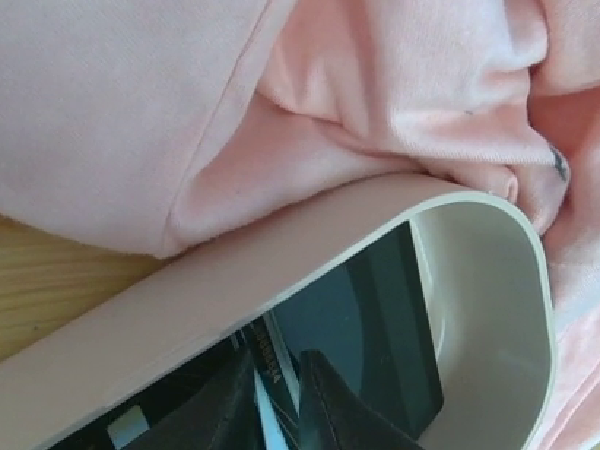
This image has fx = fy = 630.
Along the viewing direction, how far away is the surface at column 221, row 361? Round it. 14 cm
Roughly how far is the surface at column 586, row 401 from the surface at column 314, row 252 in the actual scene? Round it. 17 cm
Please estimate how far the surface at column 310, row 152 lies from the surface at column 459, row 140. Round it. 3 cm
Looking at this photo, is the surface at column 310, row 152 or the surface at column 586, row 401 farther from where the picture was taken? the surface at column 586, row 401
